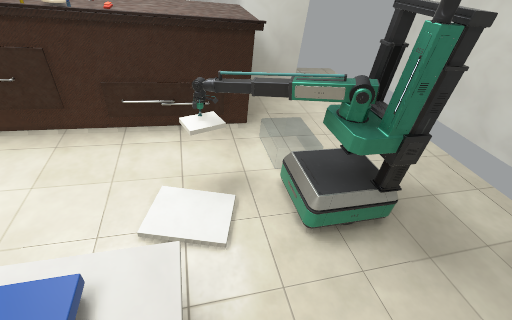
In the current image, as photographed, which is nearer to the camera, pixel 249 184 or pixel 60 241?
pixel 60 241

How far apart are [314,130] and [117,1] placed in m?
1.881

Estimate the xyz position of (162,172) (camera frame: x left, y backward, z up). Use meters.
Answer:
(0.619, -1.735, -0.083)

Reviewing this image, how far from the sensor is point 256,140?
2.167 meters

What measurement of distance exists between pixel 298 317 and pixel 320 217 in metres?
0.482

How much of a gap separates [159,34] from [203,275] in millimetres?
1555

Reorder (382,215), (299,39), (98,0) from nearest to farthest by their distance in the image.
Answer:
(382,215)
(98,0)
(299,39)

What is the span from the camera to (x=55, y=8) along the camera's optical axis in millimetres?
1526

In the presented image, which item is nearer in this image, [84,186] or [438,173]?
[84,186]

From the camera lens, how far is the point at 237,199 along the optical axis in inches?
63.29

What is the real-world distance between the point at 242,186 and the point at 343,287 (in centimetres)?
81.0

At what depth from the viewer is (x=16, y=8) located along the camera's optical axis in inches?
58.81

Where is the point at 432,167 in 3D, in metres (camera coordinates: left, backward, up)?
(-1.422, -2.112, -0.060)

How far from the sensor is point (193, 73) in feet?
6.540

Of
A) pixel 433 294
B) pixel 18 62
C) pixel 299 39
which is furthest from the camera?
pixel 299 39

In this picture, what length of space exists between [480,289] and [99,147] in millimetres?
2414

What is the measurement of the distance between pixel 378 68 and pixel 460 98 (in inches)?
73.68

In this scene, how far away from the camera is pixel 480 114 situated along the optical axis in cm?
244.9

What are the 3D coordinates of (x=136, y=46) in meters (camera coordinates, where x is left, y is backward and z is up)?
(0.816, -1.791, 0.775)

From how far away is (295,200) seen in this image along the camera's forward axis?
59.89 inches

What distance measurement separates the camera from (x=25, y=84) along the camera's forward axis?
1756mm

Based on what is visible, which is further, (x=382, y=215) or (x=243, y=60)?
(x=243, y=60)

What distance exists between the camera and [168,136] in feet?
6.830
